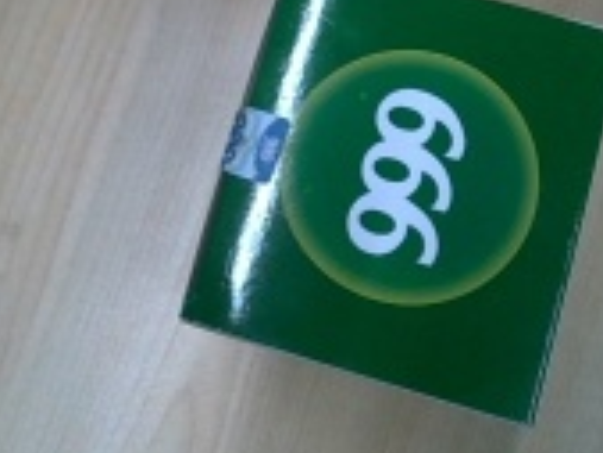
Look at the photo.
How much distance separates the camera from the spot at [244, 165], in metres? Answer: 0.166 metres
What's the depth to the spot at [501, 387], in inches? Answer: 6.3 inches
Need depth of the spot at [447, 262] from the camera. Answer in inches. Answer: 6.4 inches
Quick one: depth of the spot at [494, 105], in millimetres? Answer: 166 millimetres
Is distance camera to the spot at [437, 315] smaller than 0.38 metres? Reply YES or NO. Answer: YES
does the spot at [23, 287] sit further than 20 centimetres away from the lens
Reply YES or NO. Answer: YES
